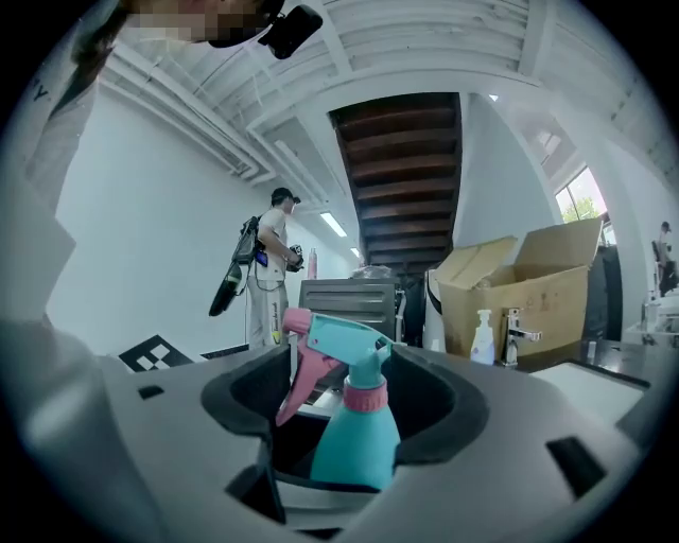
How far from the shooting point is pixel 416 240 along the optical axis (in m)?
2.080

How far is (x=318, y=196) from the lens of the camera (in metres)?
2.354

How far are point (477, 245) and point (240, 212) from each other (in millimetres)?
2285

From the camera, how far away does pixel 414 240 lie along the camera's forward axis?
6.854ft

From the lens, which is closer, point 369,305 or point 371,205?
point 369,305

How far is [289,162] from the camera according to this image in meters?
1.633

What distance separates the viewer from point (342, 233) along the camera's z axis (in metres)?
3.418

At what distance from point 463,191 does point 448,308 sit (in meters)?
1.562

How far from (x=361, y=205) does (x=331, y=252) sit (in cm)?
204.6

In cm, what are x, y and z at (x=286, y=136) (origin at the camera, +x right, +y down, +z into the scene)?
(-57.8, -149.7, 142.8)

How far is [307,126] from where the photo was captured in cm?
121.6

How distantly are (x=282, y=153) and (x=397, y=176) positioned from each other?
130.2 cm

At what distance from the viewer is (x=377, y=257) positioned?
2396 millimetres

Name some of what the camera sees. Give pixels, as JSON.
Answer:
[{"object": "trigger", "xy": [309, 369]}]

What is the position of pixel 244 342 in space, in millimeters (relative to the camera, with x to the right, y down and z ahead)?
(-1178, 897, 1734)

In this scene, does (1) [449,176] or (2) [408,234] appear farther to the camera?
(2) [408,234]

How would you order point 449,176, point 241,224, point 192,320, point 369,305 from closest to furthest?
1. point 369,305
2. point 192,320
3. point 449,176
4. point 241,224

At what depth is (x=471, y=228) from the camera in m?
1.454
